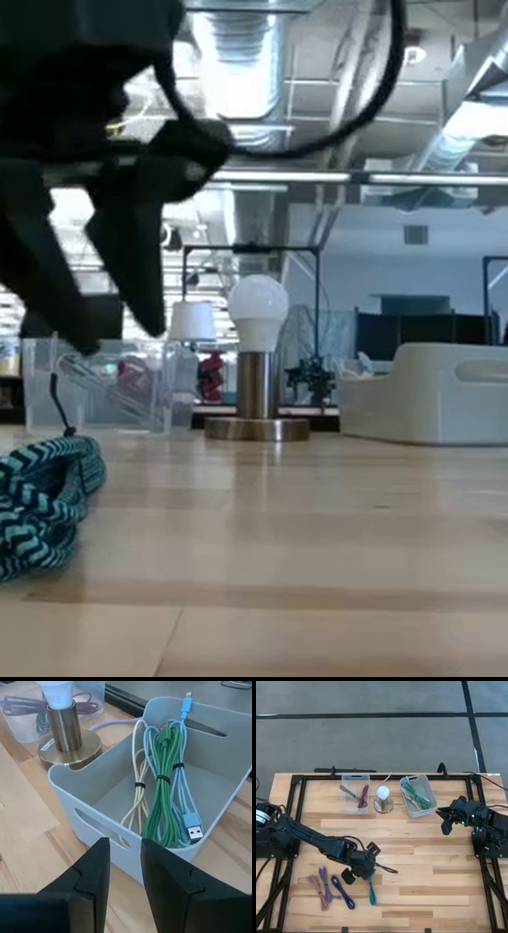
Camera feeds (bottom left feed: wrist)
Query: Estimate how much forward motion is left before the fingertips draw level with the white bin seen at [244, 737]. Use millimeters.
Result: About 160 mm.
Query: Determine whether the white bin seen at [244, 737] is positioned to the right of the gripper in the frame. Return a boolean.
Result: True
